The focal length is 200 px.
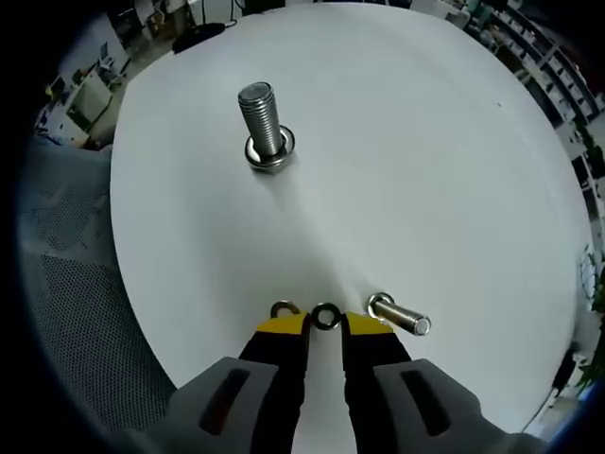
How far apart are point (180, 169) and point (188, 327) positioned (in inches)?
5.20

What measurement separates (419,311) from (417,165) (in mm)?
118

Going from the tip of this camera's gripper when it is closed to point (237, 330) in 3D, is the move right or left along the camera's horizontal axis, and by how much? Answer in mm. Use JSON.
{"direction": "left", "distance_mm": 66}

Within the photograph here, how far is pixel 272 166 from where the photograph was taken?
0.436ft

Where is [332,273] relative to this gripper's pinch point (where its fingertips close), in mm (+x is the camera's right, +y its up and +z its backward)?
(-1, 24, -2)

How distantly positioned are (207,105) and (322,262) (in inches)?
7.66

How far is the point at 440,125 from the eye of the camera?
0.165m

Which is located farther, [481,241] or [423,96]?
[423,96]

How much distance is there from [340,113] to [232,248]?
0.477 ft

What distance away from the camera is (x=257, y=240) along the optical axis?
132 millimetres

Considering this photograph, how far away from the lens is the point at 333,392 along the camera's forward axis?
110mm

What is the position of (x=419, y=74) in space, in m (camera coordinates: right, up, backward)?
(0.141, 0.209, -0.188)

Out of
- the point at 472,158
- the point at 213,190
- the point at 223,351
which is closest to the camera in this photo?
the point at 223,351

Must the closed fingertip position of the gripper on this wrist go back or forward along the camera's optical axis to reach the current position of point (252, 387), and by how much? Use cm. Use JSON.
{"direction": "back", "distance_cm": 8.4}

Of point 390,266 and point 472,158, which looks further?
point 472,158

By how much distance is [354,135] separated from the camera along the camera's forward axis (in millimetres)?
154

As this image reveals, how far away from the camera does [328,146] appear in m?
0.150

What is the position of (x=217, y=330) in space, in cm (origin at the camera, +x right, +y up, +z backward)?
(-7.1, -7.4, -11.7)

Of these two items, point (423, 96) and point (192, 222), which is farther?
point (423, 96)

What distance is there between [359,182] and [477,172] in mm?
141

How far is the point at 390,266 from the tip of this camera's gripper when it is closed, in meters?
0.049

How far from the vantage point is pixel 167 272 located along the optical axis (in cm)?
12.3

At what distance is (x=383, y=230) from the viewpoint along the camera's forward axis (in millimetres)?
137

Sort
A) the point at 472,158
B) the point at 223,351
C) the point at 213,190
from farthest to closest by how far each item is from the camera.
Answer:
1. the point at 472,158
2. the point at 213,190
3. the point at 223,351

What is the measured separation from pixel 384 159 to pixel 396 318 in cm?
11.9

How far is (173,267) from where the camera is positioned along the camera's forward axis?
0.124 m

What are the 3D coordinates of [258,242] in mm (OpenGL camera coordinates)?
(-39, -11, -132)
